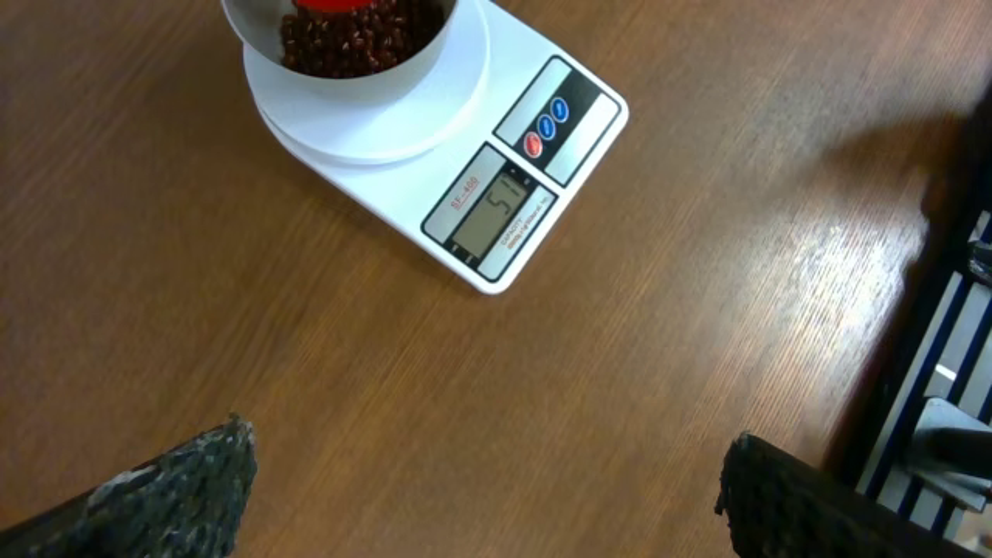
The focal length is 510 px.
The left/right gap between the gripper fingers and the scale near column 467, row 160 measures 1.7 centimeters left.
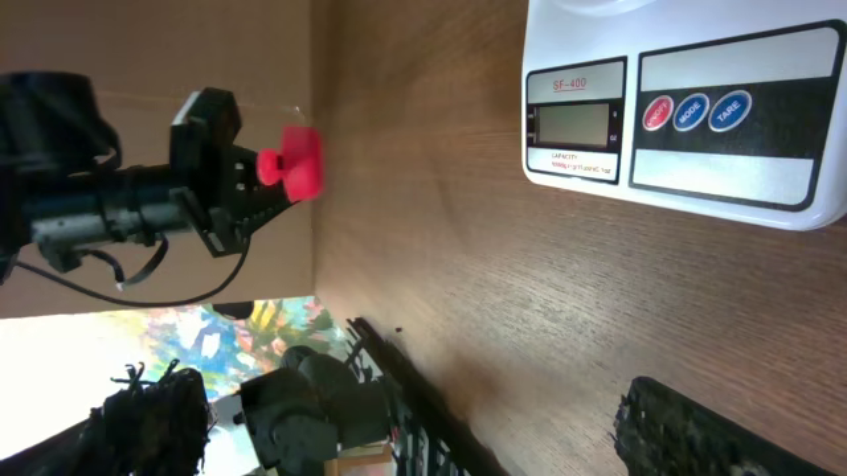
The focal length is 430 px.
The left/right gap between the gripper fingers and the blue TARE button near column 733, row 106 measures 10.9 centimeters right.
